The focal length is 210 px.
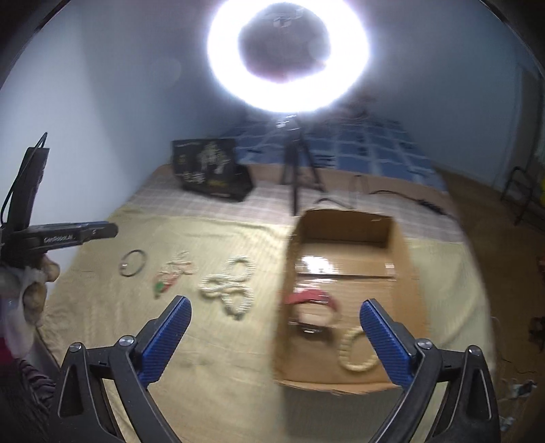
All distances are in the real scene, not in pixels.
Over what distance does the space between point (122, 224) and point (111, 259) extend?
0.128 meters

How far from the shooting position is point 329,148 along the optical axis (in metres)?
0.735

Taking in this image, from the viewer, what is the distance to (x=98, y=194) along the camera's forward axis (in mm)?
466

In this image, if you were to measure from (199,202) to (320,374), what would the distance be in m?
0.458

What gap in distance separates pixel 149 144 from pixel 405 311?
33.63 inches

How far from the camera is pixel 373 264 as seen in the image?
31.9 cm

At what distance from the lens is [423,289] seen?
0.273m

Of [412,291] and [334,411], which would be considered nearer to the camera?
[334,411]

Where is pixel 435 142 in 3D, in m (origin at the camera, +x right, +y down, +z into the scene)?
(1.308, -0.760, 1.192)

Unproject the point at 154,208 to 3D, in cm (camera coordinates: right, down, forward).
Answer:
(-33.1, -8.0, 51.2)

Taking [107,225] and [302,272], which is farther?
[302,272]

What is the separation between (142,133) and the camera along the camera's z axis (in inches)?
22.27

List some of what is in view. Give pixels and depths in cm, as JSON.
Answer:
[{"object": "cardboard box", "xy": [344, 235], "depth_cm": 35.7}]

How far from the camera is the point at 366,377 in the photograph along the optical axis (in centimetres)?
20.0

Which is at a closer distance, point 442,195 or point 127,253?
point 127,253

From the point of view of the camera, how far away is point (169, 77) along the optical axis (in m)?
0.571

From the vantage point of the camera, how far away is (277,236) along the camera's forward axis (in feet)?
1.284

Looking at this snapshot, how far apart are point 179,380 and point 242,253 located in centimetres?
24.0
